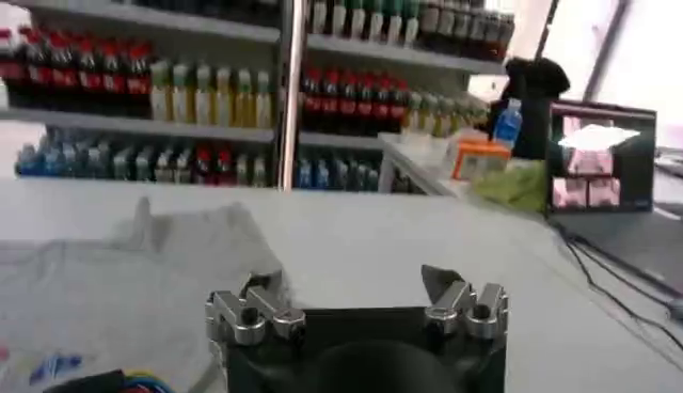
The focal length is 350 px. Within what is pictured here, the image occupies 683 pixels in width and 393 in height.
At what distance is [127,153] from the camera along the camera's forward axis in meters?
1.373

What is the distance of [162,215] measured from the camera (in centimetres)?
53.2

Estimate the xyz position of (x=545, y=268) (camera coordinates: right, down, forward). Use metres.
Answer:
(0.311, 0.102, 0.544)

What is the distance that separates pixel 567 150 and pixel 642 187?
251 millimetres

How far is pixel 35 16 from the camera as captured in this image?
1.339 m

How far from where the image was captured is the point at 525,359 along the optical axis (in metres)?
0.363

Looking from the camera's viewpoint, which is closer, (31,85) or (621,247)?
(621,247)

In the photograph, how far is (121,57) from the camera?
3.915 ft

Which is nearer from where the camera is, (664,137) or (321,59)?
(321,59)

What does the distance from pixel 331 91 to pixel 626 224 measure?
1.042 m

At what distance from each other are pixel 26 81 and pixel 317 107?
967mm

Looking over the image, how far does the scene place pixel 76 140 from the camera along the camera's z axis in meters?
1.392

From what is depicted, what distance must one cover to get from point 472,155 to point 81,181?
83.2cm

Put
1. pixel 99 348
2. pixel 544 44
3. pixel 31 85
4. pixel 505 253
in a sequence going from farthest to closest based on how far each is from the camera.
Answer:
pixel 544 44 → pixel 31 85 → pixel 505 253 → pixel 99 348

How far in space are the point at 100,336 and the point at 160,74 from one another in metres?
1.160

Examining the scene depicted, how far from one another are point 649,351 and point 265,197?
57.9 centimetres

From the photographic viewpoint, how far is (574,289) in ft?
1.639

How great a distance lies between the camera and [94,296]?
359mm

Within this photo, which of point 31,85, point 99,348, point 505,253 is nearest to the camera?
point 99,348

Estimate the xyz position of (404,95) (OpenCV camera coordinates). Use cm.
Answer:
(24.7, -44.6, 146.9)

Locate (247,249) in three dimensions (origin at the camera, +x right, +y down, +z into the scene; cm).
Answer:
(-13.3, 6.3, 47.8)

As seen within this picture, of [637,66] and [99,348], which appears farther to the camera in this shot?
[637,66]

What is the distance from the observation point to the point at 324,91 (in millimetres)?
1386
